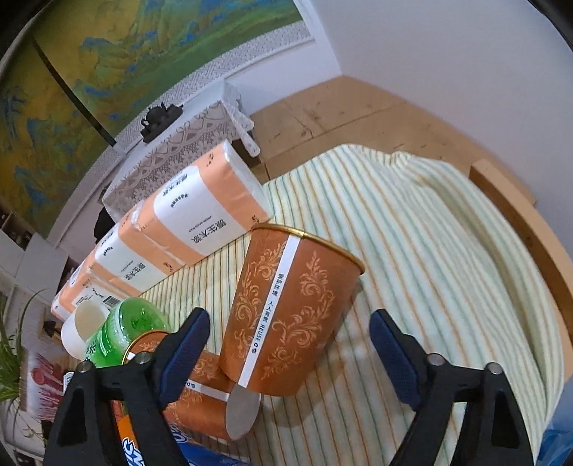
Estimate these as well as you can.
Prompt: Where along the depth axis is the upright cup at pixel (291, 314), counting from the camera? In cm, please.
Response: 10.6 centimetres

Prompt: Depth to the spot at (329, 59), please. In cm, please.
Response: 120.4 centimetres

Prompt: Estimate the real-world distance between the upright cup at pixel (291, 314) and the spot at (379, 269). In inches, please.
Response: 3.3 inches

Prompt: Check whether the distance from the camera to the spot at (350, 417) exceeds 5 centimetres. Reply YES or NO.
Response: YES

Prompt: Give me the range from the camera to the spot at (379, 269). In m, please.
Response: 0.155 metres

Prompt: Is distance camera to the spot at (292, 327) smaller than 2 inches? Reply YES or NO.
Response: NO

